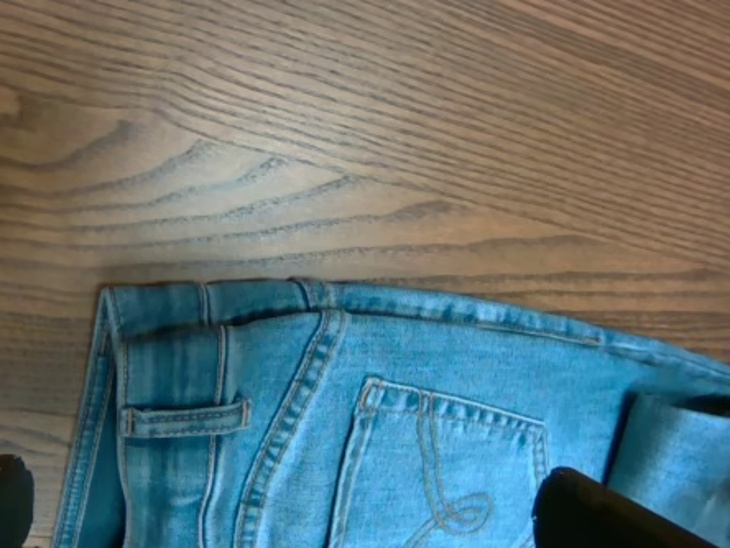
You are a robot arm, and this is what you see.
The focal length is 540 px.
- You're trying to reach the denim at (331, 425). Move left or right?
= right
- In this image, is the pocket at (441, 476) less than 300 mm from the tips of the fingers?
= Yes.
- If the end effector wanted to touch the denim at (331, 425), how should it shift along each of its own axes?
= Right: 19 mm / down: 76 mm / forward: 109 mm.
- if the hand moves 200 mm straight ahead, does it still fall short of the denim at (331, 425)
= No.
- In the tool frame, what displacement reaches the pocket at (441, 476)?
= Right: 75 mm / down: 120 mm / forward: 124 mm.
